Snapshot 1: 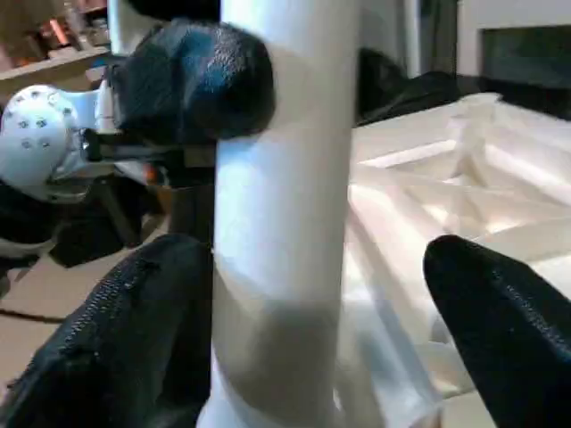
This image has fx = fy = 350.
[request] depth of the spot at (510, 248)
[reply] Around 12in.
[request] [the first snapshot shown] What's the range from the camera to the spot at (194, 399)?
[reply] Around 10in.
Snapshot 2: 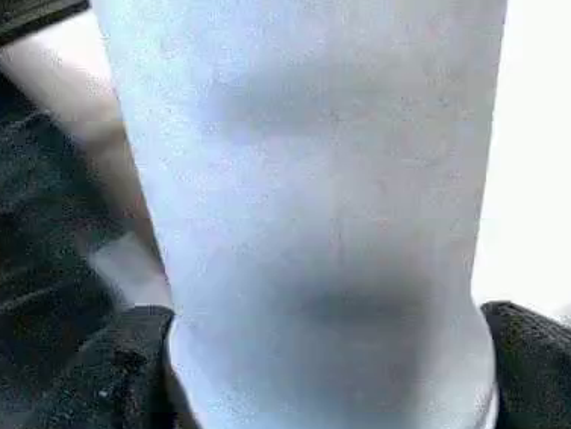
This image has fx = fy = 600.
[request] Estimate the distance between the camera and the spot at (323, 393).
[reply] Around 3in.
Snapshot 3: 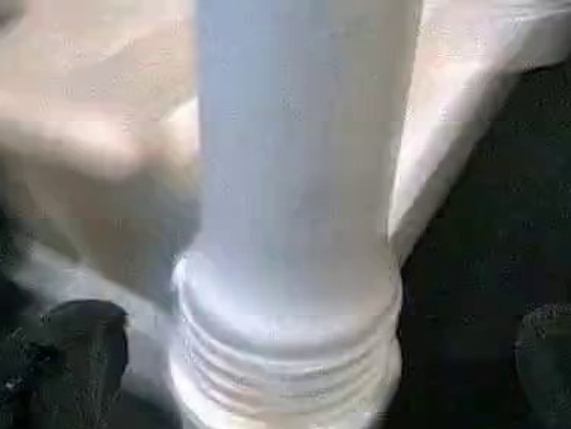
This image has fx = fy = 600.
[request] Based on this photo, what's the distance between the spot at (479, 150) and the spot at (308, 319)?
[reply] Around 9in.
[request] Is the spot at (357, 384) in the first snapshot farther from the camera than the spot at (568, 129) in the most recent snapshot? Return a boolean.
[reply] False
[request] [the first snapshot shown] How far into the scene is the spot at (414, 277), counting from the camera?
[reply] Around 12in.
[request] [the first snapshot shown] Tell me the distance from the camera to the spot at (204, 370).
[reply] Around 11in.
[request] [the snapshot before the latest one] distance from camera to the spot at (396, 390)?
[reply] Around 3in.
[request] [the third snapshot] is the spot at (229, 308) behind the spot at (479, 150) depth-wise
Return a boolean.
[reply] False
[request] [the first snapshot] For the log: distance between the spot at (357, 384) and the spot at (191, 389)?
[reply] Around 5in.
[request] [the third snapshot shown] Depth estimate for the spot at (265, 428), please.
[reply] Around 5in.
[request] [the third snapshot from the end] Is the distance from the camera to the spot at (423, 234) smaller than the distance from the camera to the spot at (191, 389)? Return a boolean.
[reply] False
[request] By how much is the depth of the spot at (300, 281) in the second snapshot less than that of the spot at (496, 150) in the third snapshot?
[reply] 10in.
